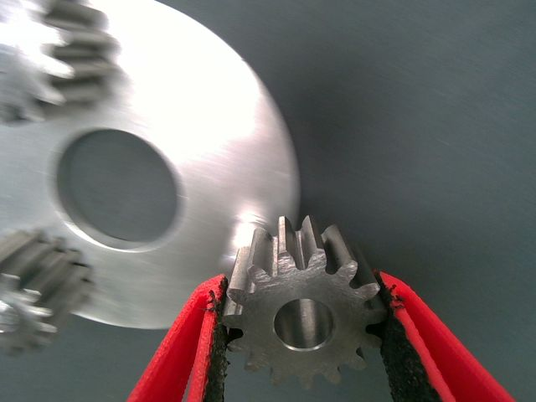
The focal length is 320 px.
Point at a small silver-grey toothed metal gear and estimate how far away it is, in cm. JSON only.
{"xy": [302, 338], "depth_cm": 8.5}
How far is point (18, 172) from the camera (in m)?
0.124
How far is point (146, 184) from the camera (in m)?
0.127
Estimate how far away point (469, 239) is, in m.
0.137
